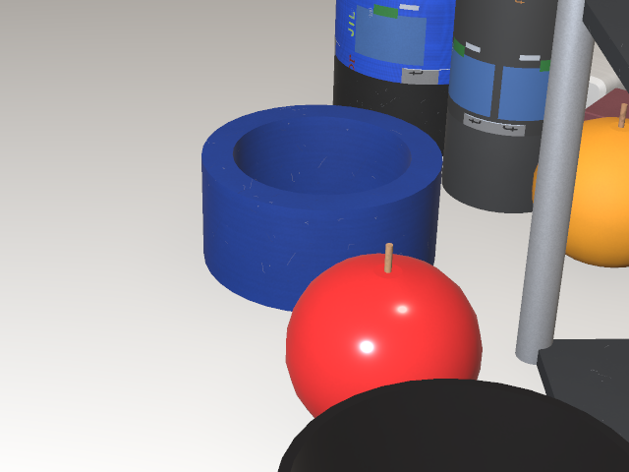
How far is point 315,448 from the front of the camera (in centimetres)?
31.2

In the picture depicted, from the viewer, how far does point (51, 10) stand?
32.53 inches

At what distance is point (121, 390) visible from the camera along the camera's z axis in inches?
18.57

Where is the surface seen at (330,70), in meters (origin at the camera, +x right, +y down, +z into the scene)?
(0.010, -0.097, 0.748)

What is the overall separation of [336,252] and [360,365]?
101 mm

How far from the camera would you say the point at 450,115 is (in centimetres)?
60.0

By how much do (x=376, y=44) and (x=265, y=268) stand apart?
6.40 inches

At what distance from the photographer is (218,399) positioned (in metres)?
0.47

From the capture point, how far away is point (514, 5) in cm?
55.0

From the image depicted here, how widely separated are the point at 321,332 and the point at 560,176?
0.11m

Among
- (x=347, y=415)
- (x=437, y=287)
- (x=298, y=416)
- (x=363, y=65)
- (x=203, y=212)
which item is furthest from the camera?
(x=363, y=65)

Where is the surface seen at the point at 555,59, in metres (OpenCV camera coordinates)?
(0.082, -0.060, 0.434)

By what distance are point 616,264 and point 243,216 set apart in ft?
0.53

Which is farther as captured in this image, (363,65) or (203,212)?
(363,65)

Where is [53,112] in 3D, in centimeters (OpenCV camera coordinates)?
(-14.1, -6.7, 68.7)

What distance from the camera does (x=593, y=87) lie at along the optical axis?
2.246ft

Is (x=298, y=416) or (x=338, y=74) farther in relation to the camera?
(x=338, y=74)

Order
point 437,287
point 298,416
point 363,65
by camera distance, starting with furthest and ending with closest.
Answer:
point 363,65 > point 298,416 > point 437,287

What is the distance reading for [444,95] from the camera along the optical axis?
0.63m

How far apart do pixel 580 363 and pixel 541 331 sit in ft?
0.06

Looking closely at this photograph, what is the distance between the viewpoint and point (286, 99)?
70.9 centimetres

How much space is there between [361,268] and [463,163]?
181mm
